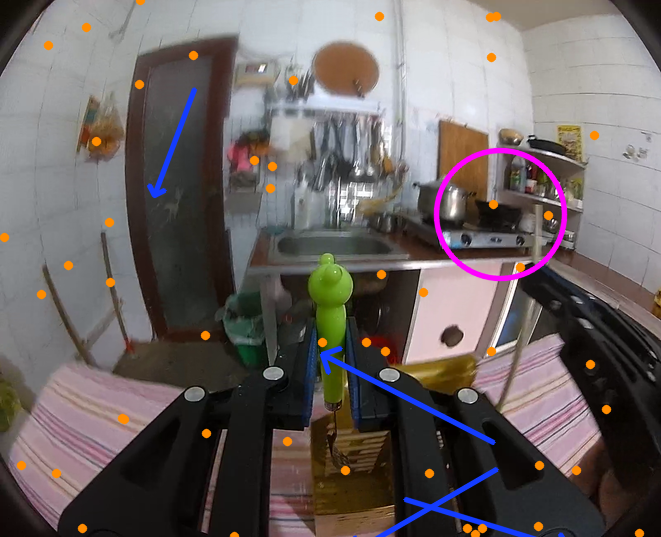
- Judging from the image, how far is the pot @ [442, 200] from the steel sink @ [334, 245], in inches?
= 20.4
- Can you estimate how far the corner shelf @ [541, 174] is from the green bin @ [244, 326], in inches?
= 85.2
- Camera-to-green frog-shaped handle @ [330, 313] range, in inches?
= 4.1
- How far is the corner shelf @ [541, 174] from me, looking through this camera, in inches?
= 51.5
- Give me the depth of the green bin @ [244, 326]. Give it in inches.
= 41.9
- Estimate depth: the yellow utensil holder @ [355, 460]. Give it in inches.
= 7.0
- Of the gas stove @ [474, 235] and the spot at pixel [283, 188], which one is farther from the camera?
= spot at pixel [283, 188]
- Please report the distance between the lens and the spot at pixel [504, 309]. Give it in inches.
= 43.5
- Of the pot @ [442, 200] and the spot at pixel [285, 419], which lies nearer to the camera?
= spot at pixel [285, 419]
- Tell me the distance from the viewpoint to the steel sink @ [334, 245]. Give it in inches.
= 41.5
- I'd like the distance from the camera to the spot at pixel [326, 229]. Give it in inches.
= 51.1
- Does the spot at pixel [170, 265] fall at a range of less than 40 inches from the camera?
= No.
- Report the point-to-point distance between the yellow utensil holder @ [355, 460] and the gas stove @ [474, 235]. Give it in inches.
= 41.8
